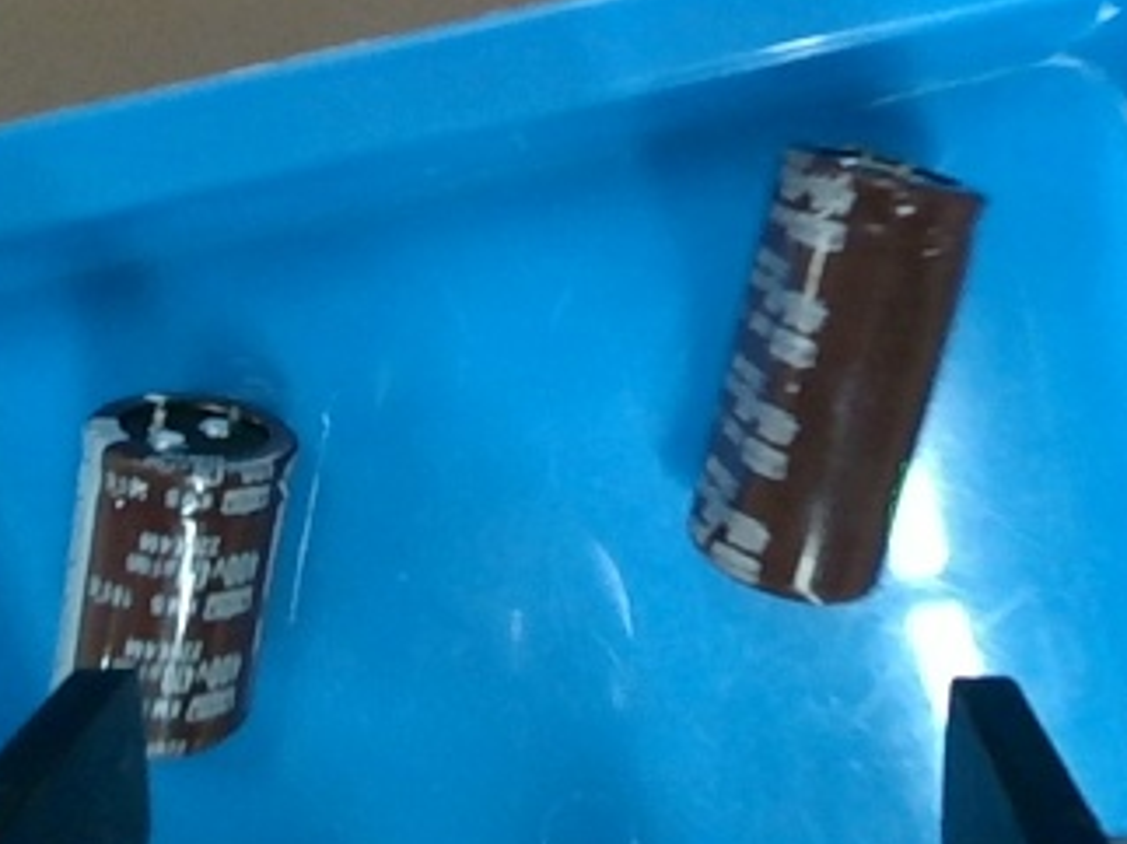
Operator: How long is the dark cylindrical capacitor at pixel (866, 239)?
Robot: 6.2 centimeters.
